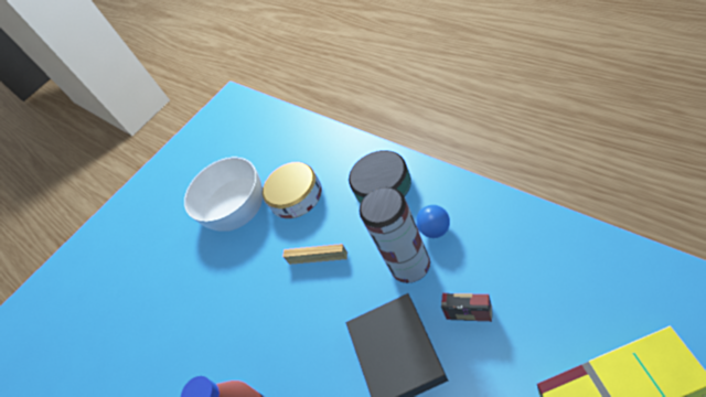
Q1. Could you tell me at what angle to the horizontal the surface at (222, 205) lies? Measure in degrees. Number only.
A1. 0

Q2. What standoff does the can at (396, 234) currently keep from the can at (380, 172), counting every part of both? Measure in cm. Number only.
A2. 7.1

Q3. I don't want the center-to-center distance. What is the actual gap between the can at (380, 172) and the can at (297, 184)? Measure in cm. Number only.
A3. 5.1

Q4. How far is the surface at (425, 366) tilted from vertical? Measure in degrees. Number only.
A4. 90

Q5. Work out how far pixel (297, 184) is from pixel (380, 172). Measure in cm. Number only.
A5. 12.4

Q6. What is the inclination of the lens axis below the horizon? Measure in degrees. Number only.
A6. 48

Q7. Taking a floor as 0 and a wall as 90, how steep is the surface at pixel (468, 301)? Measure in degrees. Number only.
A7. 1

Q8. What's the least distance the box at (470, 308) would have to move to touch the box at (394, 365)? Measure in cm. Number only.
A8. 2.6

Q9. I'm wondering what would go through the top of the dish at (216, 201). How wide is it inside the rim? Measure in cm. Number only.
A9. 11.7

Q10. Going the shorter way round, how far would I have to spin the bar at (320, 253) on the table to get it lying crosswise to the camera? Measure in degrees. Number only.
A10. 6

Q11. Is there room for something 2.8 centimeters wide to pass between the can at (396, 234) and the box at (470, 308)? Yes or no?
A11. yes

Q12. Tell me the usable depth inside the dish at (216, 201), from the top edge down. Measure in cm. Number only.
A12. 4.1

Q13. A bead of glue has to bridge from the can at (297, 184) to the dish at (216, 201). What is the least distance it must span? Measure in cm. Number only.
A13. 0.6

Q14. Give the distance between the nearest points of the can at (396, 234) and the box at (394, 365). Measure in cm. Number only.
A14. 2.1

